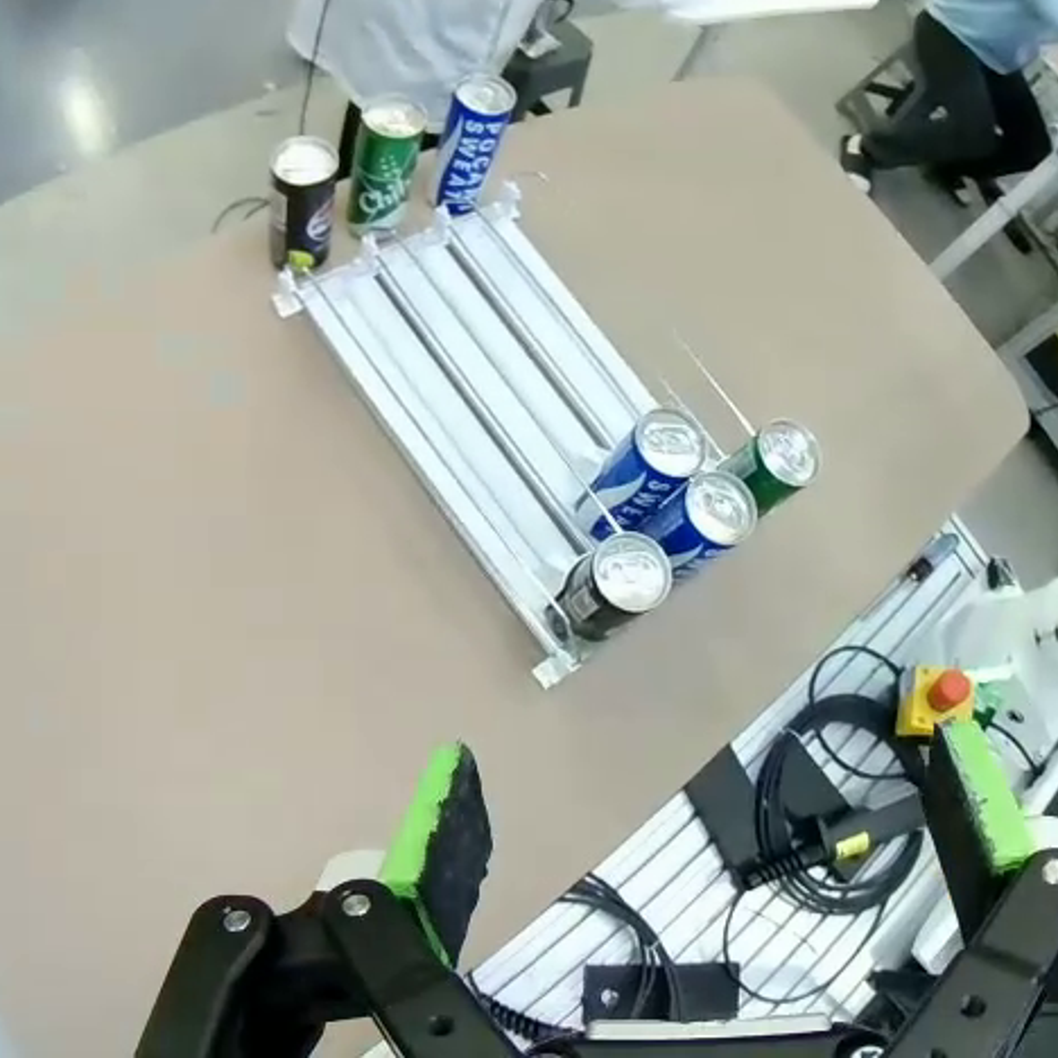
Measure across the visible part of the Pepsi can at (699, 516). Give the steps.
True size ≈ 4.6 cm
Edge pixels: (681, 491), (723, 550)
Apparent size = √((723 - 681)² + (550 - 491)²) = 72 px
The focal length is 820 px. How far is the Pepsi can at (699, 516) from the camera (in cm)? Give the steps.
Distance = focal length × true size / apparent size = 820 × 4.6 / 72 = 52.4 cm
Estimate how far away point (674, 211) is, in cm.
81.2
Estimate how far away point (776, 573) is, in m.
0.704
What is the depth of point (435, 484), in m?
0.602
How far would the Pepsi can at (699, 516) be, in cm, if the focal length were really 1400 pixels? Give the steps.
Distance = focal length × true size / apparent size = 1400 × 4.6 / 72 = 89.4 cm
